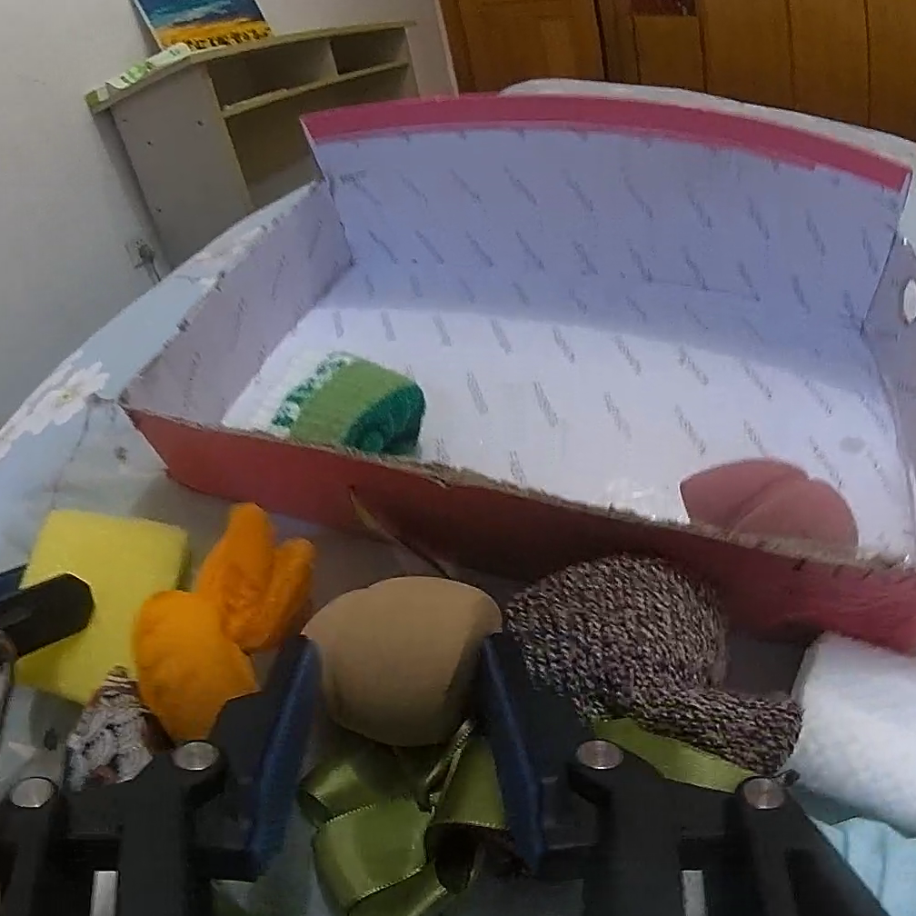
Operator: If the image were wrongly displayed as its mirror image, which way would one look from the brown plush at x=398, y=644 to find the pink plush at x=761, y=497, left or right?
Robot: Left.
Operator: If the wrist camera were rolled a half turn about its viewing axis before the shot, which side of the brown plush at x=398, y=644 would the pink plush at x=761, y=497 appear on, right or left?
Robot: Left.
